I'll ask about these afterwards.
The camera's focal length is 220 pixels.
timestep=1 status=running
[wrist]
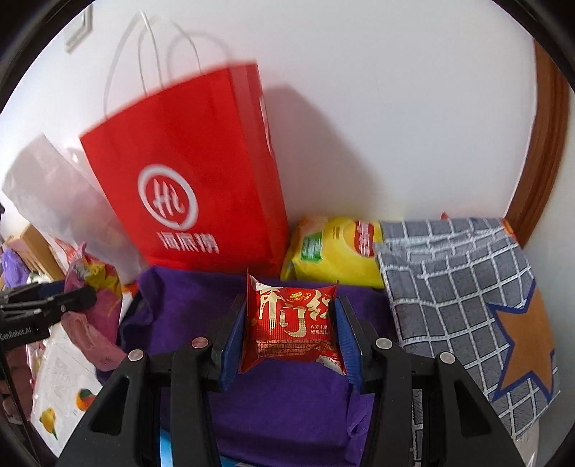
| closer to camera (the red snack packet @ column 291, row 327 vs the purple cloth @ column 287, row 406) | the red snack packet |
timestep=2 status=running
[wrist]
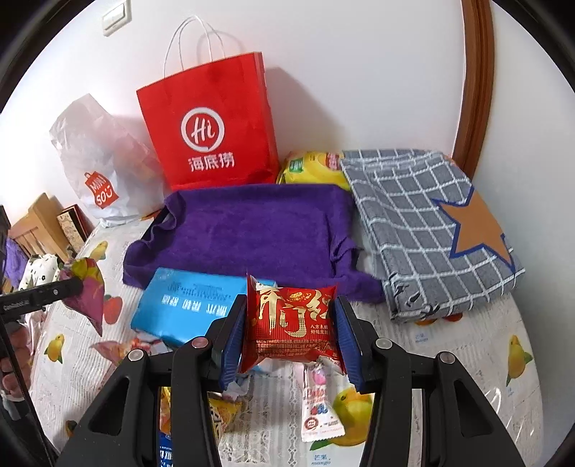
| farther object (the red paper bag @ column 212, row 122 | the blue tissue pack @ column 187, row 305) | the red paper bag |
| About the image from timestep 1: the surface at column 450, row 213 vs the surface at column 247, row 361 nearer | the surface at column 247, row 361 |
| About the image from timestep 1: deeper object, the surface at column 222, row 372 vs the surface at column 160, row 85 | the surface at column 160, row 85 |
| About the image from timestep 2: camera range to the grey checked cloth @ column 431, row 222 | 30.1 cm |
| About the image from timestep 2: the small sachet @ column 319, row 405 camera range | 16.0 cm |
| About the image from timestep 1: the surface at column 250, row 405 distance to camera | 18.5 cm |
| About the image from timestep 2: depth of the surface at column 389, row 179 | 36.8 cm |
